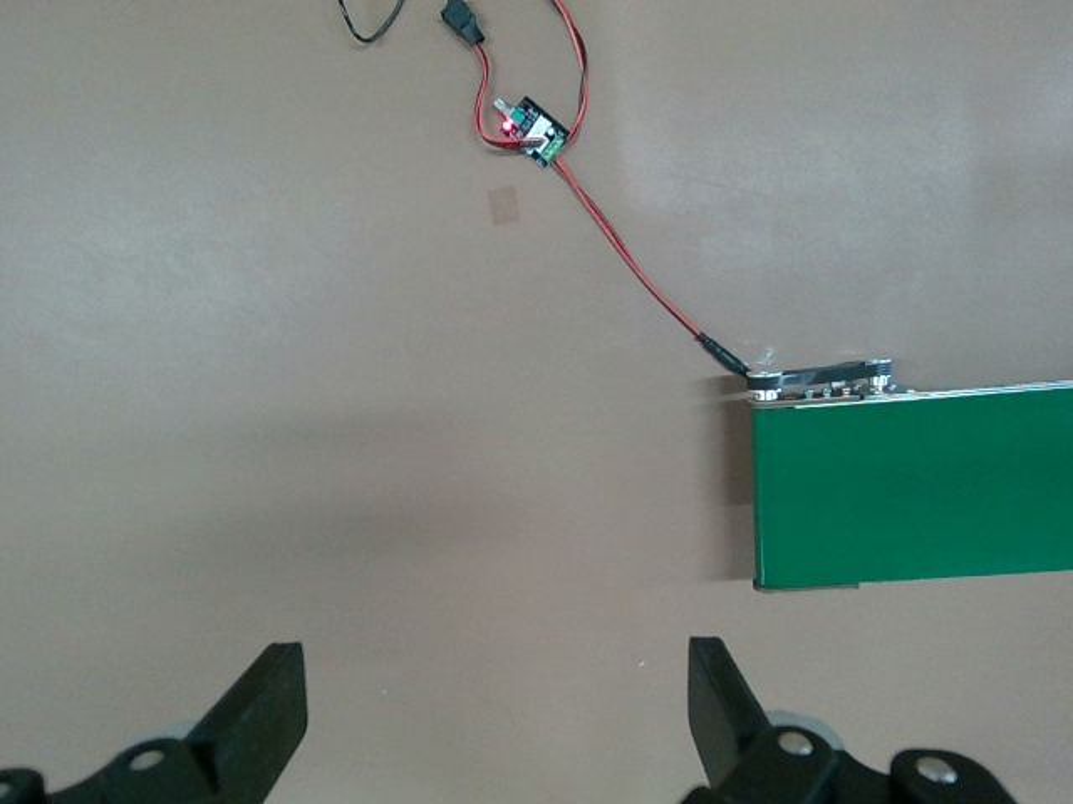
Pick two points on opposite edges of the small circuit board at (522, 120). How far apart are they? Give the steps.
Actual size ≈ 6.4 cm
Endpoints: (501, 101), (559, 152)
Apparent size = √((559 − 501)² + (152 − 101)²) = 77 px
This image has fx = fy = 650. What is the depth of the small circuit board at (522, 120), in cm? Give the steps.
Depth = focal length × actual size / apparent size = 650 × 6.4 / 77 = 54.0 cm
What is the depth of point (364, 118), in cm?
54.2
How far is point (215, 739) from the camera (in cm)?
11.3
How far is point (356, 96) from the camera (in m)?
0.539
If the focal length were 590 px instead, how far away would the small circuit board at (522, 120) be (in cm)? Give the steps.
Depth = focal length × actual size / apparent size = 590 × 6.4 / 77 = 49.0 cm
